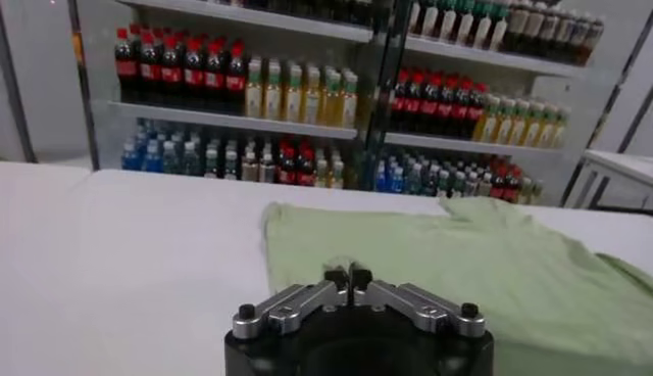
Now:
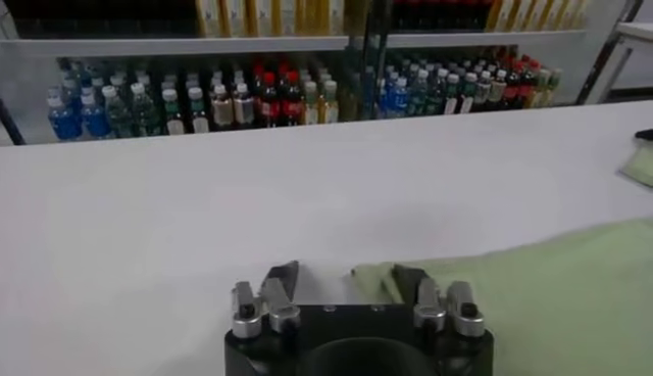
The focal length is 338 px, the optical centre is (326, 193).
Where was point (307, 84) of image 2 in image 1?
[320, 161]
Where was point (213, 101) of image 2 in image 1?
[243, 164]
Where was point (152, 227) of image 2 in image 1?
[183, 217]
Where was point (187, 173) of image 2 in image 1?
[209, 195]
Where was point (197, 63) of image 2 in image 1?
[237, 134]
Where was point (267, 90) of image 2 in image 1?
[287, 161]
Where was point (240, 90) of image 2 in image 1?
[266, 158]
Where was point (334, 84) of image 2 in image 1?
[341, 164]
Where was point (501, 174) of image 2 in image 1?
[401, 228]
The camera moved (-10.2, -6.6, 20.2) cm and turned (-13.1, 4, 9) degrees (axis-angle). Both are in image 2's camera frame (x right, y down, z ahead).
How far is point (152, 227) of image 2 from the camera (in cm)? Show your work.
Same point in image 1: (183, 217)
Lens distortion: small
Without the rotation = (183, 217) rotated by (13.1, -4, -9) degrees = (154, 164)
Disparity in y = 164 − 227 = -63 px
Pixels from centre = 164 − 193 = -29 px
Depth = (focal length × move down − pixels from centre × move ahead) / disparity = (338 × (-6.6) − (-29) × 20.2) / (-63) = (-2230.8 − (-585.8)) / (-63) = -1645 / (-63) = 26.1 cm
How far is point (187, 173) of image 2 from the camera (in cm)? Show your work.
Same point in image 1: (209, 195)
Lens distortion: small
Without the rotation = (209, 195) rotated by (13.1, -4, -9) degrees = (175, 137)
Disparity in y = 137 − 173 = -36 px
Pixels from centre = 137 − 193 = -56 px
Depth = (focal length × move down − pixels from centre × move ahead) / disparity = (338 × (-6.6) − (-56) × 20.2) / (-36) = (-2230.8 − (-1131.2)) / (-36) = -1099.6 / (-36) = 30.5 cm
